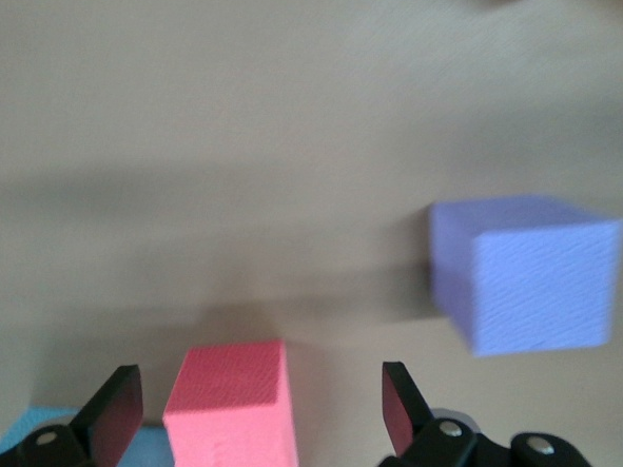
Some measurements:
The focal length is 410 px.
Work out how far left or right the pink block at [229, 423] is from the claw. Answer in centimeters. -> left: 2.0cm
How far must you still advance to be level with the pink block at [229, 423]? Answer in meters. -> ~0.040m
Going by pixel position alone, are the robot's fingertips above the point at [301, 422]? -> yes
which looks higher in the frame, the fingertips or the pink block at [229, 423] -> the fingertips
